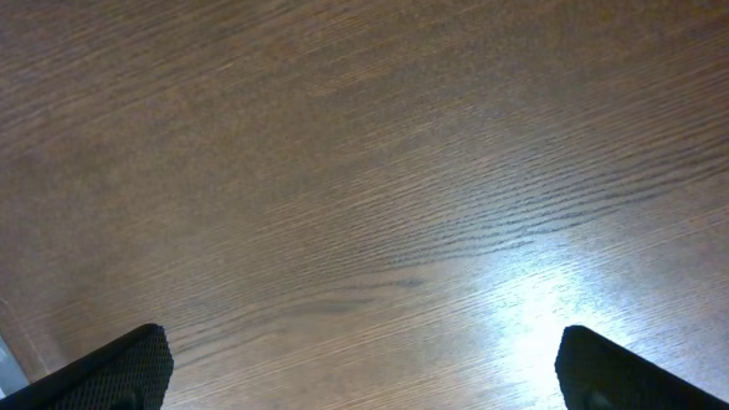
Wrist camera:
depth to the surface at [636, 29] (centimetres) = 23.0
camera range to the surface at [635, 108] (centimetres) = 24.1
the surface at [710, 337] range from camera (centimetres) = 28.5
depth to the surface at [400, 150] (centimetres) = 24.5
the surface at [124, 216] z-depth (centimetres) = 25.2
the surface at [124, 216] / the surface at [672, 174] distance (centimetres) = 34.7
